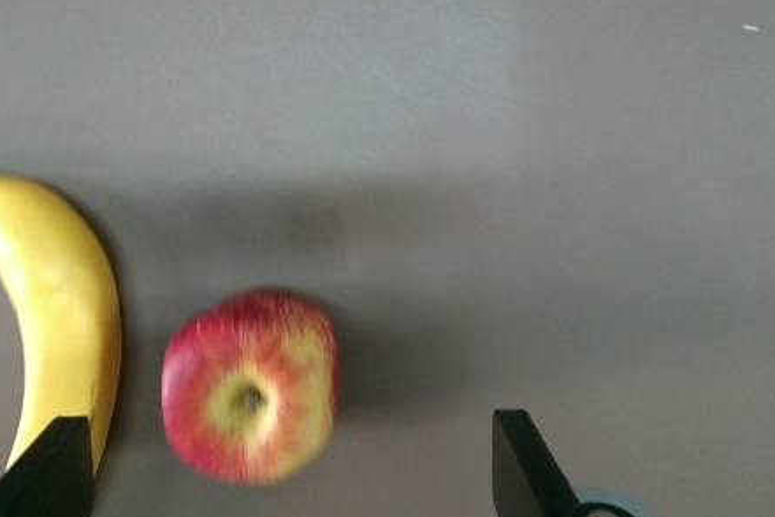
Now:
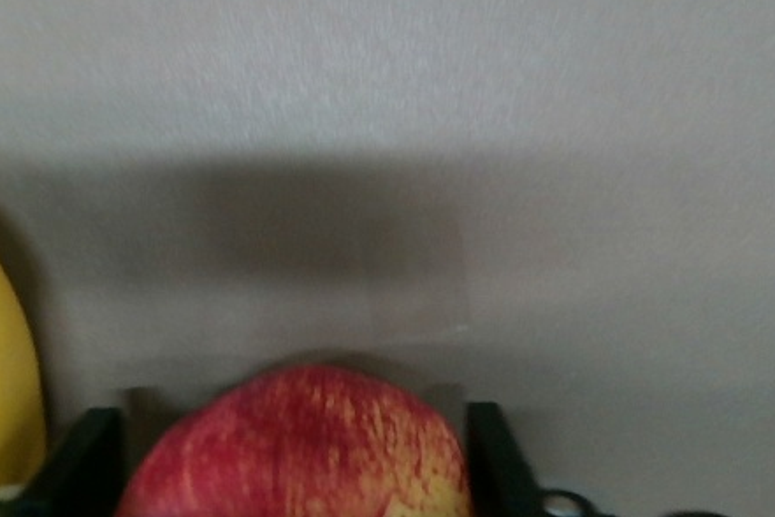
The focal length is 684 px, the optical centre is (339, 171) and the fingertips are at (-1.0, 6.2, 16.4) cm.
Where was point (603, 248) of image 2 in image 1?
[418, 230]
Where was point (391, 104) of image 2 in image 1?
[302, 155]
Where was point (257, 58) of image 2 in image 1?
[230, 132]
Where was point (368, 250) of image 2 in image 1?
[291, 232]
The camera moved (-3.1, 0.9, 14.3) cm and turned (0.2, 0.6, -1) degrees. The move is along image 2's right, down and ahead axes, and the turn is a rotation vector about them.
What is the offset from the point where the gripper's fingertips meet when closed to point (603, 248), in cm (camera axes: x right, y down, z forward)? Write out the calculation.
Same point in image 1: (418, 230)
Lens distortion: small
Corrected for the turn = (418, 230) rotated by (-0.2, -0.6, 1) degrees = (410, 234)
Disparity in x = 410 - 603 = -193 px
Pixels from centre = 410 - 339 = 71 px
Depth = (focal length · move right - pixels from centre · move ahead) / disparity = (684 · (-3.1) - 71 · 14.3) / (-193) = (-2120.4 - 1015.3) / (-193) = -3135.7 / (-193) = 16.2 cm
Right of the camera = (x - centre x) · depth / focal length = (603 - 339) · 16.2 / 684 = 6.3 cm
Down from the camera = (y - centre y) · depth / focal length = (248 - 171) · 16.2 / 684 = 1.8 cm
Offset = (right, down, depth) - fingertips = (6.3, 1.8, 16.2) - (-1.0, 6.2, 16.4) = (7.3, -4.4, -0.2) cm
Between the fingers? no
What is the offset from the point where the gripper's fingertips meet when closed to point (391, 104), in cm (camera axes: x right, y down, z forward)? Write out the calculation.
Same point in image 1: (302, 155)
Lens distortion: small
Corrected for the turn = (302, 155) rotated by (-0.2, -0.6, 1) degrees = (295, 157)
Disparity in x = 295 - 391 = -96 px
Pixels from centre = 295 - 339 = -44 px
Depth = (focal length · move right - pixels from centre · move ahead) / disparity = (684 · (-3.1) - (-44) · 14.3) / (-96) = (-2120.4 - (-629.2)) / (-96) = -1491.2 / (-96) = 15.5 cm
Right of the camera = (x - centre x) · depth / focal length = (391 - 339) · 15.5 / 684 = 1.2 cm
Down from the camera = (y - centre y) · depth / focal length = (104 - 171) · 15.5 / 684 = -1.5 cm
Offset = (right, down, depth) - fingertips = (1.2, -1.5, 15.5) - (-1.0, 6.2, 16.4) = (2.2, -7.7, -0.9) cm
Between the fingers? no
